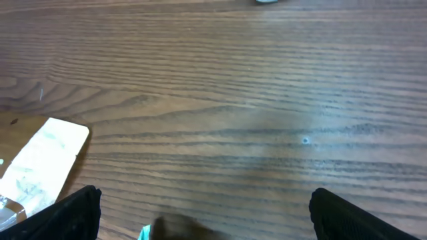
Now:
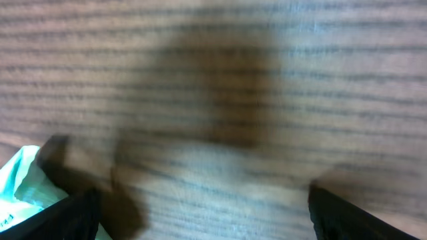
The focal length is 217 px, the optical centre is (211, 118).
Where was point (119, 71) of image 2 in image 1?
[228, 207]
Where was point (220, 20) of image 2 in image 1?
[291, 186]
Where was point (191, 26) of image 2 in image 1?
[274, 188]
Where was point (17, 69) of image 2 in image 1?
[166, 198]
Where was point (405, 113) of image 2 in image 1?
out of view
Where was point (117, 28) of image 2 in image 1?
[230, 183]
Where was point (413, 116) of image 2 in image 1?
out of view
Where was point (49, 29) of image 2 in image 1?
[190, 179]
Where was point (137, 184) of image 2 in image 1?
out of view
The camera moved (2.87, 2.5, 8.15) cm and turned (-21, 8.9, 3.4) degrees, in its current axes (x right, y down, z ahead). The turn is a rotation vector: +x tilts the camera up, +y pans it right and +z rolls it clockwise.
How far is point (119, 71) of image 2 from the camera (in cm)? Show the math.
Same point in image 1: (228, 207)
Lens distortion: small
Corrected for the turn = (228, 207) rotated by (21, -8.9, -3.4) degrees = (196, 123)
Disparity in x = 196 − 119 = 77 px
Pixels from centre = 196 − 211 = -15 px
Depth = (focal length × move right − pixels from centre × move ahead) ÷ disparity = (217 × 2.87 − (-15) × 8.15) ÷ 77 = (622.79 − (-122.25)) ÷ 77 = 745.04 ÷ 77 = 9.7 cm
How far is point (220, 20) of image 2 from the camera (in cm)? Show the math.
Same point in image 1: (291, 186)
Lens distortion: small
Corrected for the turn = (291, 186) rotated by (21, -8.9, -3.4) degrees = (253, 100)
Disparity in y = 100 − 20 = 80 px
Pixels from centre = 100 − 118 = -18 px
Depth = (focal length × move down − pixels from centre × move ahead) ÷ disparity = (217 × 2.5 − (-18) × 8.15) ÷ 80 = (542.5 − (-146.7)) ÷ 80 = 689.2 ÷ 80 = 8.6 cm
